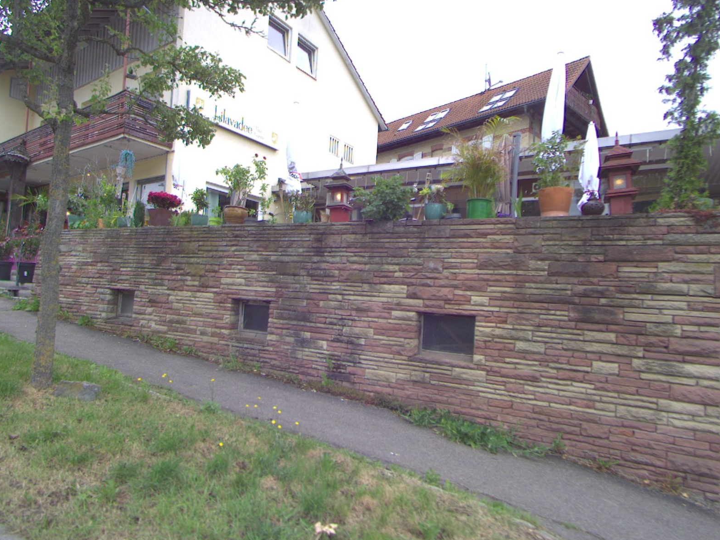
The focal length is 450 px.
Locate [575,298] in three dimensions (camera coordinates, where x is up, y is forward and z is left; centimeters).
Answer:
(-30, 494, -232)

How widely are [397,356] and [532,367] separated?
62.3 inches

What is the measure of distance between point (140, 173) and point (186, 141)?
8.86 metres

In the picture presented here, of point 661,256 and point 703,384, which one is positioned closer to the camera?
point 703,384

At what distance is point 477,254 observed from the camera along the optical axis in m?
5.45

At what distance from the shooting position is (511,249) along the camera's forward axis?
207 inches

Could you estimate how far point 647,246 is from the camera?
4.70 metres

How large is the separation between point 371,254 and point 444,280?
1058 millimetres

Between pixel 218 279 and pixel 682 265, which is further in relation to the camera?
pixel 218 279

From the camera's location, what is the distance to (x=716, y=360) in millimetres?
4337

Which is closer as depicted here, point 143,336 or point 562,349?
point 562,349

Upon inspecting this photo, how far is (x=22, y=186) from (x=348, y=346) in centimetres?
1416

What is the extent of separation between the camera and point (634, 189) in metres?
4.91

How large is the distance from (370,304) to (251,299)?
1.97 m

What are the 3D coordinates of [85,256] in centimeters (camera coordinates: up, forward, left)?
(25, 877, 547)

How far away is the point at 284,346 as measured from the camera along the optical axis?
645 centimetres

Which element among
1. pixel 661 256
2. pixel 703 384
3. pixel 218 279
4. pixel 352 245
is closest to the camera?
pixel 703 384

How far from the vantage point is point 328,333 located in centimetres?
618

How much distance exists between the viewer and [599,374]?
474 cm

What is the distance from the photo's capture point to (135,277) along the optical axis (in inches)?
317

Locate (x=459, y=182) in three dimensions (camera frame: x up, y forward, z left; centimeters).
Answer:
(106, 575, -125)

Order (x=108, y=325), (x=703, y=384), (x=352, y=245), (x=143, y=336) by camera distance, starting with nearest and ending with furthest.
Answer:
(x=703, y=384) < (x=352, y=245) < (x=143, y=336) < (x=108, y=325)

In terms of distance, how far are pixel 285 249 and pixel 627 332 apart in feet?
14.4
